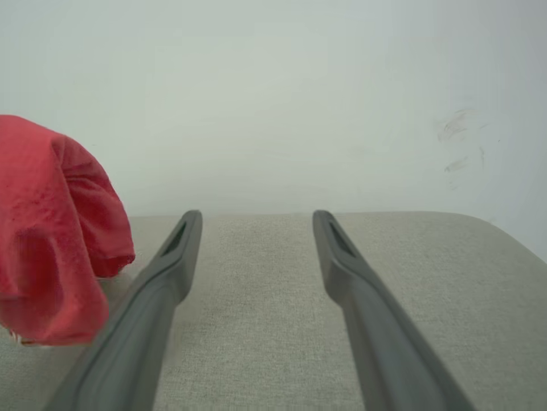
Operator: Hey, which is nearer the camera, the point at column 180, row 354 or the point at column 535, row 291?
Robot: The point at column 180, row 354.
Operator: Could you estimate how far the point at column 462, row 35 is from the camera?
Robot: 52.6 centimetres.
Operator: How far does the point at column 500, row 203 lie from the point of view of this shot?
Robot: 67.5 centimetres.
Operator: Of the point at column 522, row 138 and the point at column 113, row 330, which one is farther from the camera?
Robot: The point at column 522, row 138.
